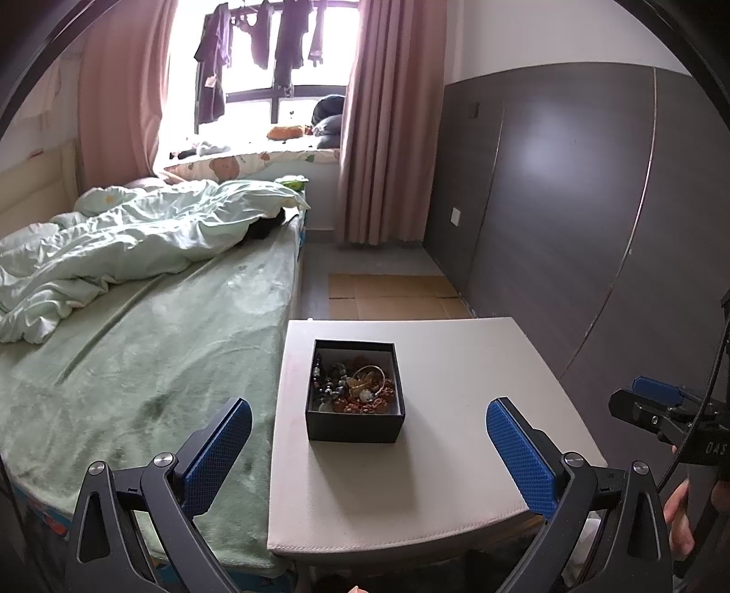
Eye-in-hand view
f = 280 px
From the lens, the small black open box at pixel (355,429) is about 11.1 inches away.
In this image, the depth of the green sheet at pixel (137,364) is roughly 13.2 inches.
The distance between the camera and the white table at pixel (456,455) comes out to 11.4 inches.
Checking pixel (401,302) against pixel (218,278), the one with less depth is pixel (218,278).
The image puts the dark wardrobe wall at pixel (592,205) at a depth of 21.9 inches.
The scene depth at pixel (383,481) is 10.3 inches.
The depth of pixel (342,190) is 60.3 inches.
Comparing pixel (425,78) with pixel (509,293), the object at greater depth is pixel (425,78).
